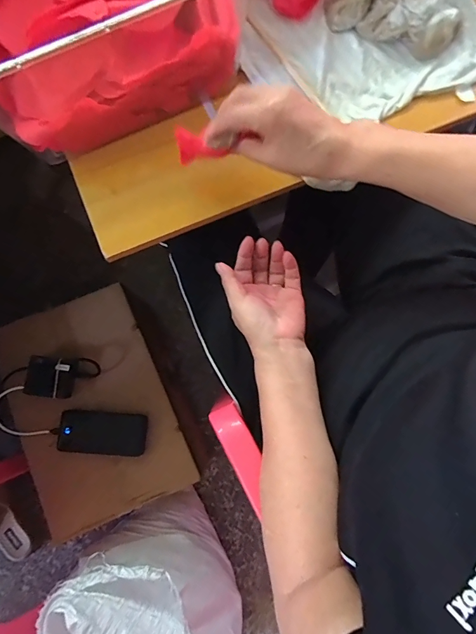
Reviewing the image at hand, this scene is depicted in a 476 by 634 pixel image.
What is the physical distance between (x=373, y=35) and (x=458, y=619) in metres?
0.569

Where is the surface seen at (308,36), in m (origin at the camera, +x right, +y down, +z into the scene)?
(0.089, -0.355, 0.465)

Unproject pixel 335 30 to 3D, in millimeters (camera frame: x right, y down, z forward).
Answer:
(123, -363, 467)

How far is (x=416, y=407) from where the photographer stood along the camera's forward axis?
245 millimetres

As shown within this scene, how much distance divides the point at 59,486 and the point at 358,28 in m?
0.829

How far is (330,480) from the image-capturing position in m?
0.331

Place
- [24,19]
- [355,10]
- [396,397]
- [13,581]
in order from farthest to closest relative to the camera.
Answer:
[13,581], [355,10], [24,19], [396,397]

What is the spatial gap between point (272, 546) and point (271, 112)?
378mm

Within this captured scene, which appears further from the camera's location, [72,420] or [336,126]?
[72,420]

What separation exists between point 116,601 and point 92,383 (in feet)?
1.163

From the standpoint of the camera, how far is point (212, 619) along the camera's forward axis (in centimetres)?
61.7

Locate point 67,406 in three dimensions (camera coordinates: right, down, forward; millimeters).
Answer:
(-324, 169, 700)

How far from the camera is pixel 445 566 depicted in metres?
0.167

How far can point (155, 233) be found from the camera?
43.5cm

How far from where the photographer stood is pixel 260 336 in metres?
0.384

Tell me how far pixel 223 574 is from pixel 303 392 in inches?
21.50

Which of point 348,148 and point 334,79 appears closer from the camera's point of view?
point 348,148

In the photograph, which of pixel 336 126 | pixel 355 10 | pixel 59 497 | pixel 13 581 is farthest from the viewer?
pixel 13 581

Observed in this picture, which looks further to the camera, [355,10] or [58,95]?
[355,10]

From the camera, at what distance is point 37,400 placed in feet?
2.277

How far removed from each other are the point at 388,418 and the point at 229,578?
62.3 centimetres

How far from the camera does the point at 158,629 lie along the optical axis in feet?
1.743

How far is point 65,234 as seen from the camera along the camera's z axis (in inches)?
40.24
